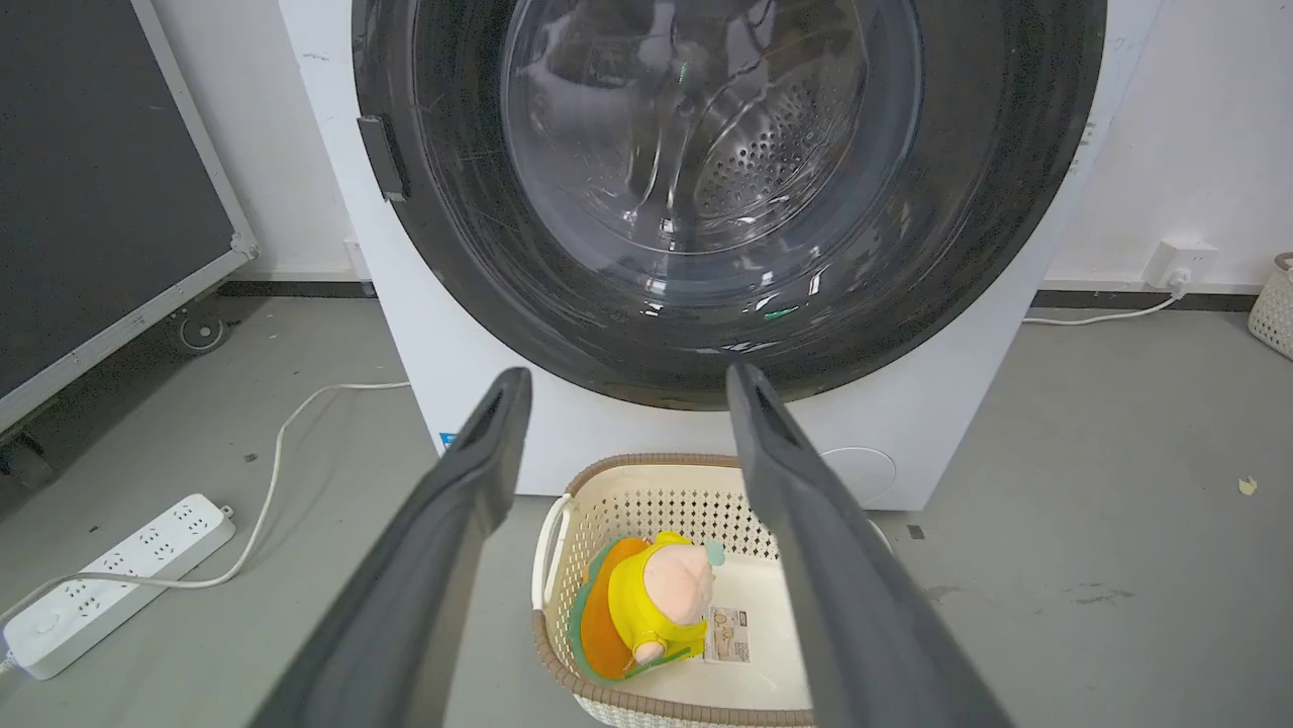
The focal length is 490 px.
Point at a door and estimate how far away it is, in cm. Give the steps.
Pixel: (455, 222)
Edges: (393, 205), (1048, 205)
Apparent size = 1048 - 393 = 655 px
True size ~ 47.5 cm
Distance from the camera = focal length * true size / apparent size = 490 * 47.5 / 655 = 35.5 cm
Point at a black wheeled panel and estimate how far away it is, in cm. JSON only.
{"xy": [91, 191], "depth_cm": 73.8}
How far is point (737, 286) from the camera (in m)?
0.459
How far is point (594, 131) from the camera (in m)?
0.398
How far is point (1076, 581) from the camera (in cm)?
55.3
